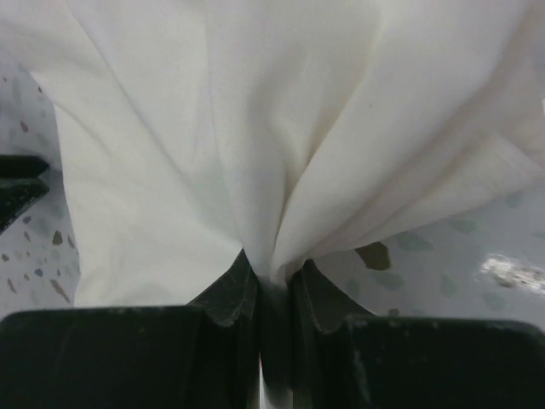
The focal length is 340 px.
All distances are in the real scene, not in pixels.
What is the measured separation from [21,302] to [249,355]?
421 mm

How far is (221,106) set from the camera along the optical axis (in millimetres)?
134

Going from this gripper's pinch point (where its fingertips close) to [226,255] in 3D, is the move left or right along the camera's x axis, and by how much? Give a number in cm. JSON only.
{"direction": "left", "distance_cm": 2.6}

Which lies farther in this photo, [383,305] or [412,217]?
[383,305]

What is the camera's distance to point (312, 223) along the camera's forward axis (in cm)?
11.5

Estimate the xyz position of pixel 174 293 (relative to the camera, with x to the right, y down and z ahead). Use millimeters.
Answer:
(-64, 52, 206)

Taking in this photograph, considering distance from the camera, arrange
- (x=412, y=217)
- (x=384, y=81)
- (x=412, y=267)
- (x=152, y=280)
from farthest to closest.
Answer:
(x=152, y=280) > (x=412, y=267) > (x=412, y=217) > (x=384, y=81)

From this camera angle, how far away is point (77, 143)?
0.224 meters

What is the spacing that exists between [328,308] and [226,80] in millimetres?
100

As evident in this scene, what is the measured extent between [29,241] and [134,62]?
0.841 feet

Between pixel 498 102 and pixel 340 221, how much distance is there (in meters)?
0.073

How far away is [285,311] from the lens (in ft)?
0.334

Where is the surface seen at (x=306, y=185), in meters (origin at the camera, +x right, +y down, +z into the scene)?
(0.009, -0.009, 0.117)

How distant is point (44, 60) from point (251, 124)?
6.98 inches

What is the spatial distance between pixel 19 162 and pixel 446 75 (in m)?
0.308

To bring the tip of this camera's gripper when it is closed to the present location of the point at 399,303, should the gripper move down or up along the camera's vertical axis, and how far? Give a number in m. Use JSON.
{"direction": "down", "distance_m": 0.031}

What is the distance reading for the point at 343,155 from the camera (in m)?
0.116

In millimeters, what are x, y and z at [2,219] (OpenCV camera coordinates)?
(-203, 7, 243)

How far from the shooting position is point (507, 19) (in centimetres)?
11.0

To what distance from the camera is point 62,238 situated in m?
0.302

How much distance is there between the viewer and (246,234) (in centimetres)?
11.3

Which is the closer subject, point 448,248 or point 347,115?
point 347,115

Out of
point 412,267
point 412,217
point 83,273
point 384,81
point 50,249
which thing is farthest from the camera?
point 50,249

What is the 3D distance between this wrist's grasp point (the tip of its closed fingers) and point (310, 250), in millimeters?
33

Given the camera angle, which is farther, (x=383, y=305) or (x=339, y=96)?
(x=383, y=305)

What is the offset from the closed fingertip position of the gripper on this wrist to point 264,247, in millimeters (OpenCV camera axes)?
(-4, -5, -38)

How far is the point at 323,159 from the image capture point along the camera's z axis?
0.385 ft
